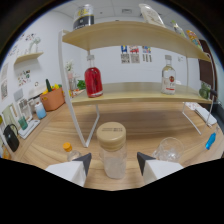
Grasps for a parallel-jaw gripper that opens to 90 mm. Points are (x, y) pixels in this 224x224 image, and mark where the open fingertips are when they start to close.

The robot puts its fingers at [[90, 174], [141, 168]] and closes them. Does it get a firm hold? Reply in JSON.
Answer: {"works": false, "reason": "misses"}

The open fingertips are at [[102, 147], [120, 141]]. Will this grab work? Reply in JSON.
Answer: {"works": false, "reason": "too_narrow"}

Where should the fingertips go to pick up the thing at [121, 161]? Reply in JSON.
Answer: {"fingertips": [[91, 148], [132, 143]]}

